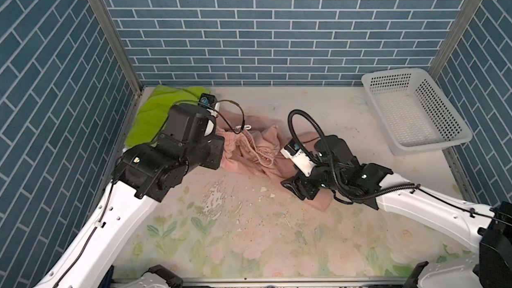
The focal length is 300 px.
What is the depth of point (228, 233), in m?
0.867
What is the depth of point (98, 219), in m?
0.415
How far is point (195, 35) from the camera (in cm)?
109.5
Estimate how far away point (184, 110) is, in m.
0.492
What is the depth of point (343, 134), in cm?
107.9
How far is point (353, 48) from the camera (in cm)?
114.6
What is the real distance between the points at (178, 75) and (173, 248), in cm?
67.9
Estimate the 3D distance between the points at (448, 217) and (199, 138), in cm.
42.7
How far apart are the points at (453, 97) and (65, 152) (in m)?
1.282
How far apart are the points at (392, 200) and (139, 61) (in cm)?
105.1
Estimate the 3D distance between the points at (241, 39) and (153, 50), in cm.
33.9
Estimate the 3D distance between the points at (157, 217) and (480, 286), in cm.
79.0
